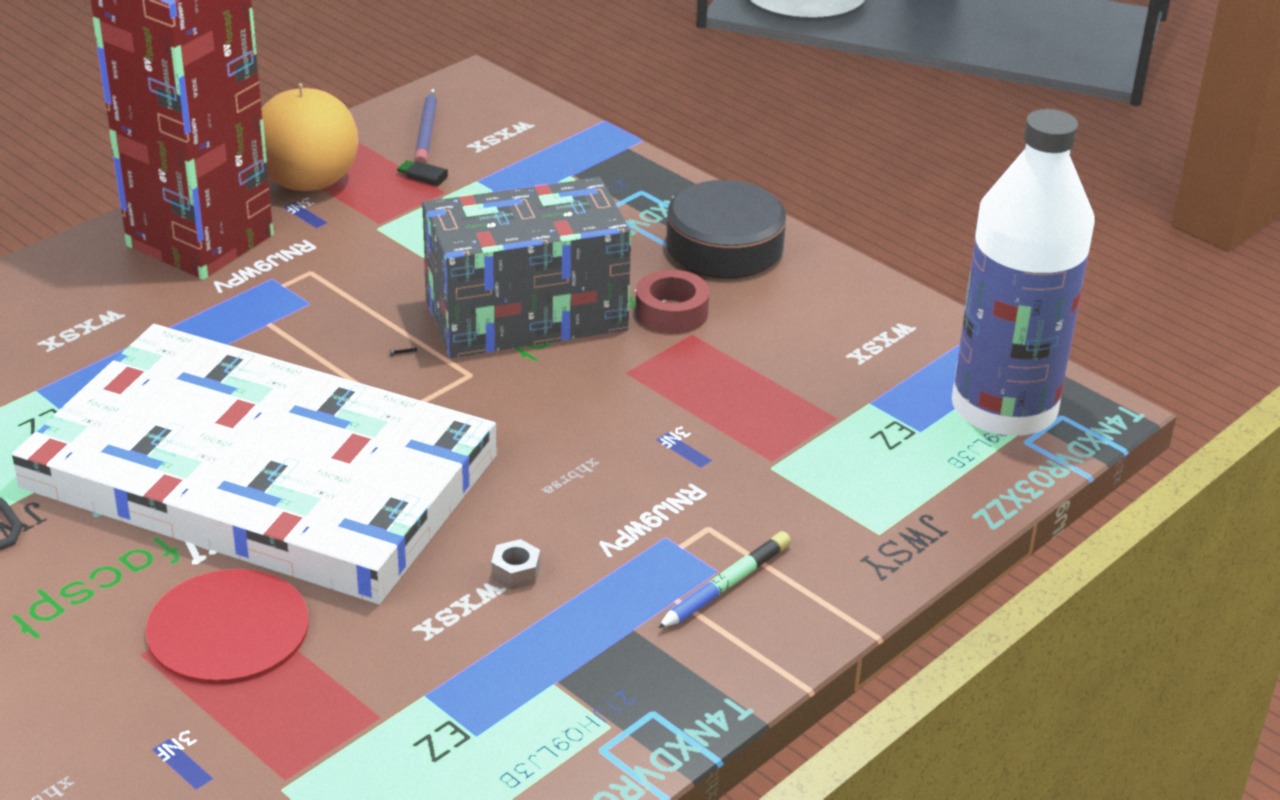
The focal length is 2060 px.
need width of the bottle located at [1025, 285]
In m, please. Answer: 0.07 meters
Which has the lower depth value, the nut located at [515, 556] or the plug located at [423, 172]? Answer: the nut
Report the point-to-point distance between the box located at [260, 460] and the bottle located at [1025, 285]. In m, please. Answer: 0.47 meters
